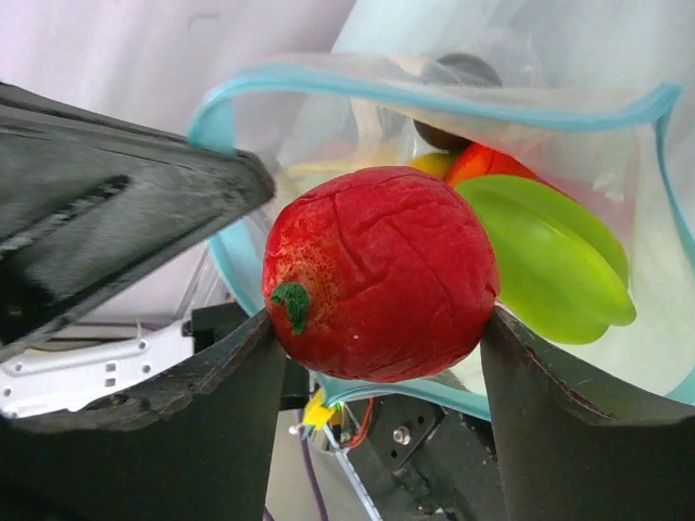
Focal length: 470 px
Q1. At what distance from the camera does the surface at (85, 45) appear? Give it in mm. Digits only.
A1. 454

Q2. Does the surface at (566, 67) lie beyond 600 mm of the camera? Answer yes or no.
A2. no

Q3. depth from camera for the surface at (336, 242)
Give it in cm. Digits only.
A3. 11.0

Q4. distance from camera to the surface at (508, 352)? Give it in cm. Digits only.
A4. 11.1

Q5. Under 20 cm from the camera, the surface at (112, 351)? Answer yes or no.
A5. no

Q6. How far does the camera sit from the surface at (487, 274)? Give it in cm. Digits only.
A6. 11.8

